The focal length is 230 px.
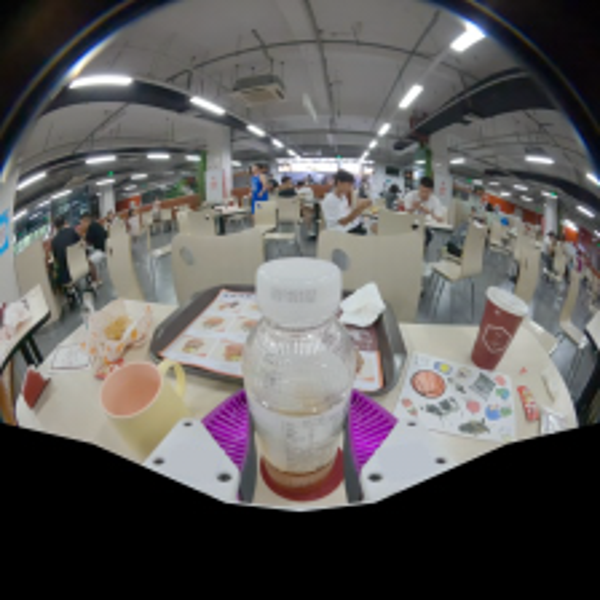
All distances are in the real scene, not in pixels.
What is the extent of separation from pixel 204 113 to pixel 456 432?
5.999 meters

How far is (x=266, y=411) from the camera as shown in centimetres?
9.7

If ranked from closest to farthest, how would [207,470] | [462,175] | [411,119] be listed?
[207,470]
[411,119]
[462,175]

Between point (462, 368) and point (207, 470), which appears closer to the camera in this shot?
point (207, 470)

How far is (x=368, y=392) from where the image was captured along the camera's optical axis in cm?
27.7

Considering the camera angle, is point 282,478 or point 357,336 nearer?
point 282,478

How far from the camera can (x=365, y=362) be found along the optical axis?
0.339 metres

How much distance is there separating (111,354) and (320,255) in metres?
0.581

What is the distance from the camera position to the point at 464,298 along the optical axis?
2318 millimetres

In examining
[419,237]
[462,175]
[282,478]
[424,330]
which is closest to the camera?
[282,478]

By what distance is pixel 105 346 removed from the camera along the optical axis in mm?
308

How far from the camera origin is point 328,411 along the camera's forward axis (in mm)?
96

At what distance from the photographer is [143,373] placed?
0.213 metres

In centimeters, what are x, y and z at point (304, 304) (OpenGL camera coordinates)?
(0.1, -0.2, -8.4)

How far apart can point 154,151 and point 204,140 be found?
1.687m

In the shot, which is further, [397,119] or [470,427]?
[397,119]

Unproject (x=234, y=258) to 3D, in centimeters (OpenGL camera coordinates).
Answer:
(-20.9, 12.9, -71.6)

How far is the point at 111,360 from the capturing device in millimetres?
307

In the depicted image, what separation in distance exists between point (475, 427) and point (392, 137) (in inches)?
337.14

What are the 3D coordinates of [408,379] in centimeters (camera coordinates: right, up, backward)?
(16.0, -11.8, -30.7)

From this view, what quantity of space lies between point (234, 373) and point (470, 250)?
1.835 meters

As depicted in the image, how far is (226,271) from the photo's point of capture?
2.392 feet

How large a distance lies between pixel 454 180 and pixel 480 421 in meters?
7.872
